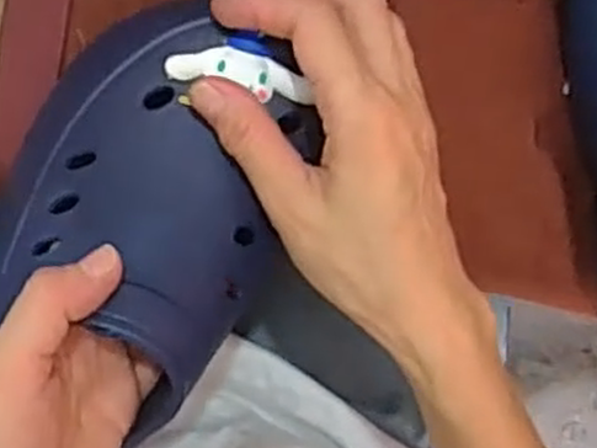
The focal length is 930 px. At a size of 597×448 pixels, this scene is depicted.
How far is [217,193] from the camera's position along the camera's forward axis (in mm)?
346

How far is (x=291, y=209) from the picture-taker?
0.333m

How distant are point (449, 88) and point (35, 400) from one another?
251 millimetres

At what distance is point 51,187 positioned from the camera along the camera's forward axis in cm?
35.0

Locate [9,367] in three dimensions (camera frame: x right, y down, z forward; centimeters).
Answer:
(-9.3, 4.6, 29.3)

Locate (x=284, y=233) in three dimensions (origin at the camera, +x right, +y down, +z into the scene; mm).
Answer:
(-5, 4, 338)

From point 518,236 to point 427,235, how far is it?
13.3 centimetres

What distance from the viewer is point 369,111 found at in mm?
319

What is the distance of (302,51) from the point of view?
1.083ft

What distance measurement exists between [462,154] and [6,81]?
0.698 ft

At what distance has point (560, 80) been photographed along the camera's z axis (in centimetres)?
45.6

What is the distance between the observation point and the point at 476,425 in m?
0.343

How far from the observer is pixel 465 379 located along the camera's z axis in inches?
13.34

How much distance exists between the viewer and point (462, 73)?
447 mm

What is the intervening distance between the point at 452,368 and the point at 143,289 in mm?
114

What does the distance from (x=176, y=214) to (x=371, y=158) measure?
0.241 ft

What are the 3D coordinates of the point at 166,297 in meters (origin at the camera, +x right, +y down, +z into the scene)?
(-0.047, 0.026, 0.324)
